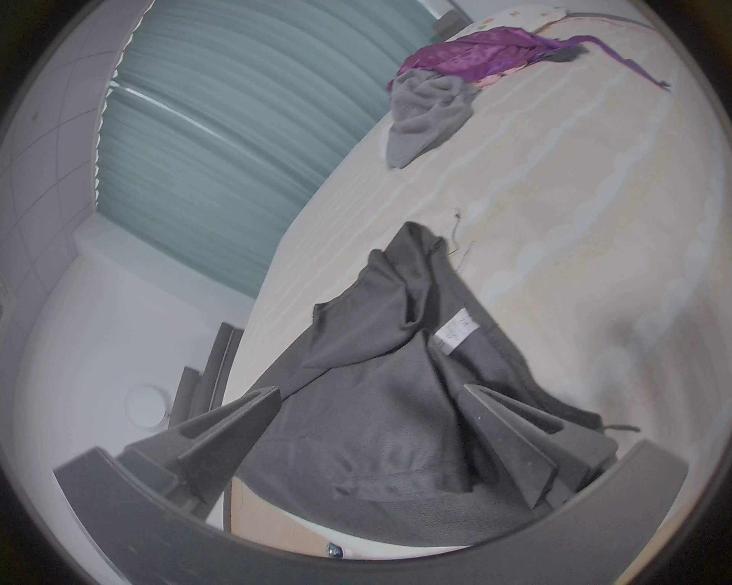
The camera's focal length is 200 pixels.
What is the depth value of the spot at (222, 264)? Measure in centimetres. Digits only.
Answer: 204.1
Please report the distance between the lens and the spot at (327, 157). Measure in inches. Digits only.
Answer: 52.0
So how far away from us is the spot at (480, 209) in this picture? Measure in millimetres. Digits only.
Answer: 153
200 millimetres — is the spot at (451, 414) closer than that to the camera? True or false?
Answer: true
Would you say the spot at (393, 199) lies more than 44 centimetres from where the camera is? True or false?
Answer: false
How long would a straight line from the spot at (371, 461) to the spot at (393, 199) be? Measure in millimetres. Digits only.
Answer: 314
